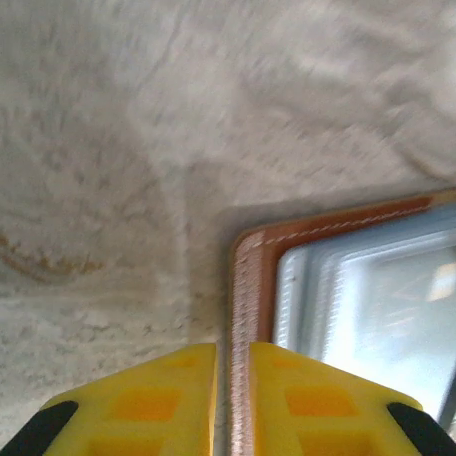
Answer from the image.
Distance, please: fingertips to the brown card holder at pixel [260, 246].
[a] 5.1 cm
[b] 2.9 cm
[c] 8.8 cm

[b] 2.9 cm

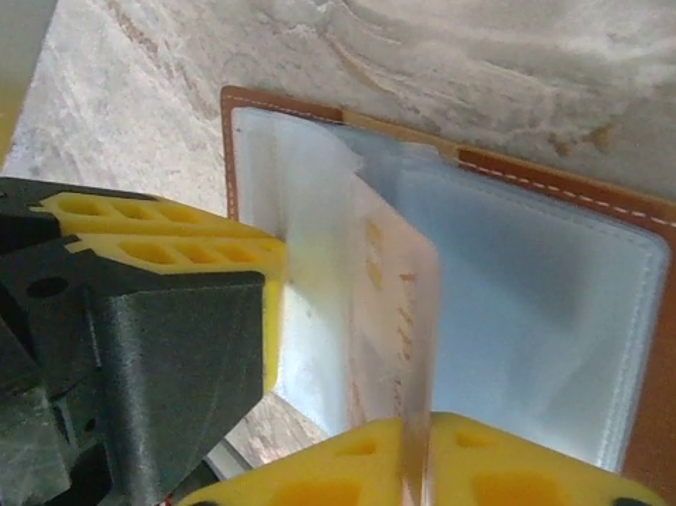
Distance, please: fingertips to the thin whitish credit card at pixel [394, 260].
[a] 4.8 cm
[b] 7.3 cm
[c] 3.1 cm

[c] 3.1 cm

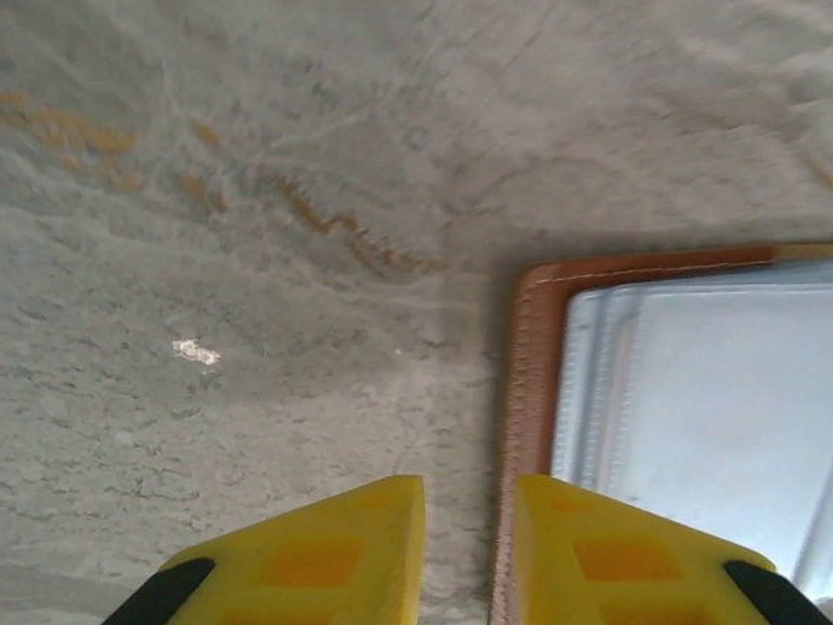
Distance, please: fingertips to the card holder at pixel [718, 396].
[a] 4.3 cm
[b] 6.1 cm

[b] 6.1 cm

